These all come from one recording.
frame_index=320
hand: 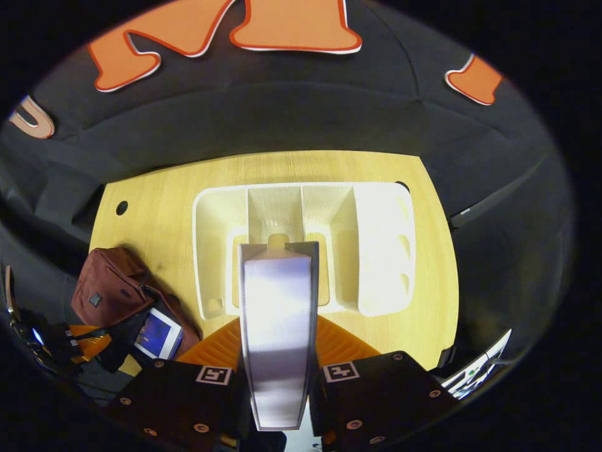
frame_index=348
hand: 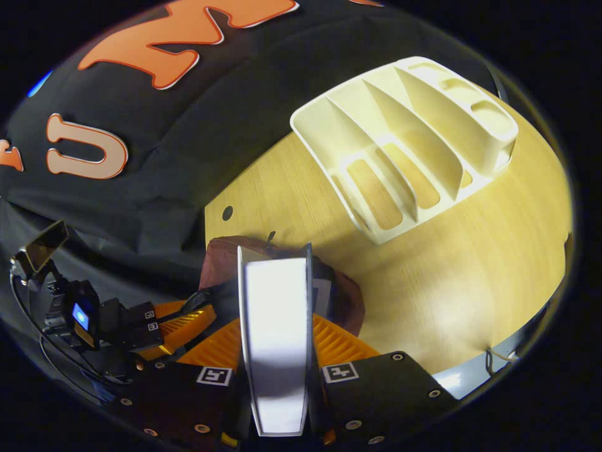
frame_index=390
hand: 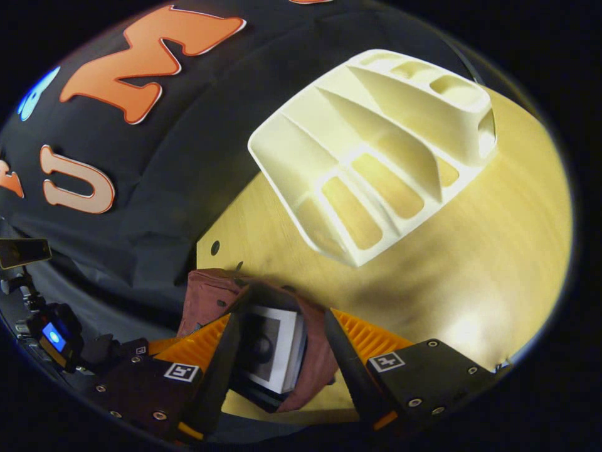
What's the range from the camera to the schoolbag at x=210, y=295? Approximately 355 mm.
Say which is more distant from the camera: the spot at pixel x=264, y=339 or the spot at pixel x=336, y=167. The spot at pixel x=336, y=167.
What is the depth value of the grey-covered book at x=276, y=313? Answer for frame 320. Approximately 86 mm.
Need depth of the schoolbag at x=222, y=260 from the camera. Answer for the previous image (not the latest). Approximately 423 mm.
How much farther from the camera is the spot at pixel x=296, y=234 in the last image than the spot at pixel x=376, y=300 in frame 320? 129 mm.
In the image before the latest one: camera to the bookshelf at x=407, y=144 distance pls Approximately 351 mm.
